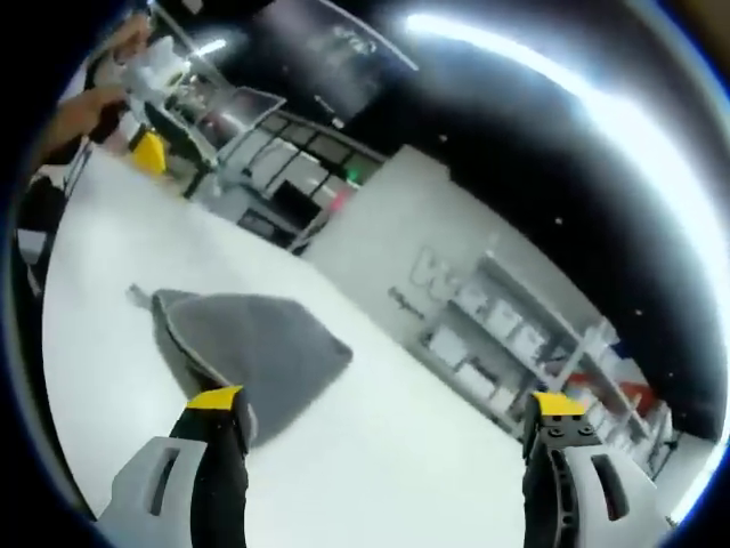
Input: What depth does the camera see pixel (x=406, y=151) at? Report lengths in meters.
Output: The camera is 2.930 meters from pixel (x=406, y=151).
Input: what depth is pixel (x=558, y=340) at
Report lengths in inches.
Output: The depth is 89.8 inches.
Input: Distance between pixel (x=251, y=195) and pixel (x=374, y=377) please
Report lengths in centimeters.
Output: Around 216.3 centimeters.
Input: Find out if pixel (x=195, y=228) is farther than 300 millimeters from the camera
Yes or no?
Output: Yes
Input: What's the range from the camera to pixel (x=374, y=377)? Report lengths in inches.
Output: It's 20.6 inches away.
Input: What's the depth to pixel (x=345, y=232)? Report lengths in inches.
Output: It's about 114.9 inches away.
